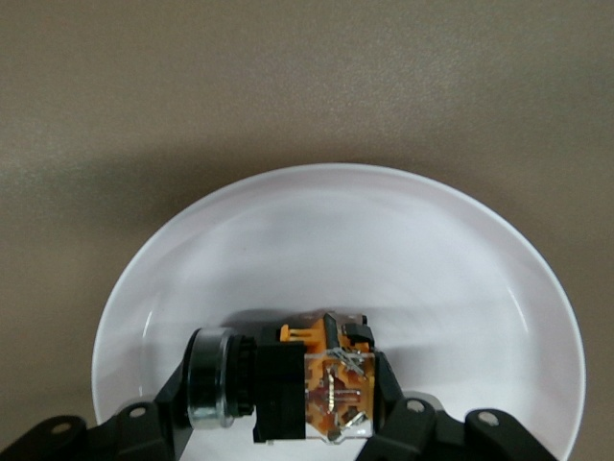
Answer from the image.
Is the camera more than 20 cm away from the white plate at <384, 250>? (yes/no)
No.
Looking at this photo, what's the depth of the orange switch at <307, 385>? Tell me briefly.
12.6 cm or so.
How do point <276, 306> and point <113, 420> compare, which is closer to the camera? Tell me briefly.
Point <113, 420> is closest.
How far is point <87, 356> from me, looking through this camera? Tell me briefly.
It's about 16.0 cm away.
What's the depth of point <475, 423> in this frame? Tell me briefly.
Point <475, 423> sits about 10.1 cm away.
